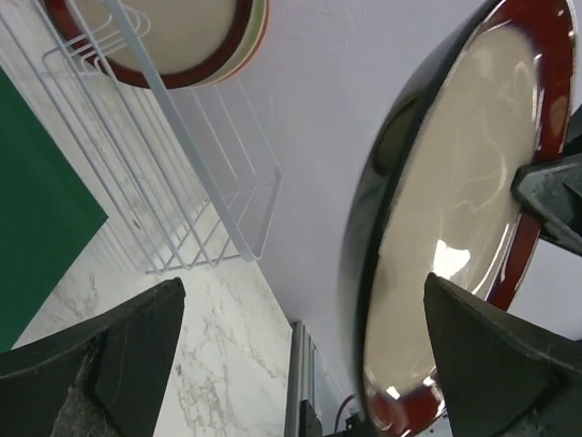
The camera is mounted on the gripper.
What depth does the camera see the surface at <255, 367> at? In inches, please.
22.6
What depth does the camera see the surface at <502, 367> at? In inches, please.
3.4
What depth does the camera see the surface at <442, 291> at? In inches, please.
4.9
What depth does the camera see the surface at <121, 336> at? In inches, please.
4.0
What depth does the camera see the surface at <97, 310> at? In inches, please.
13.0
What depth does the camera see the surface at <36, 397> at? In inches, please.
2.8
Please tell me the depth of the surface at <178, 16> as seen from the camera. In inches, please.
17.6
What's the length of the vector from the surface at <255, 367> to the surface at <36, 397>? In inches, please.
21.0
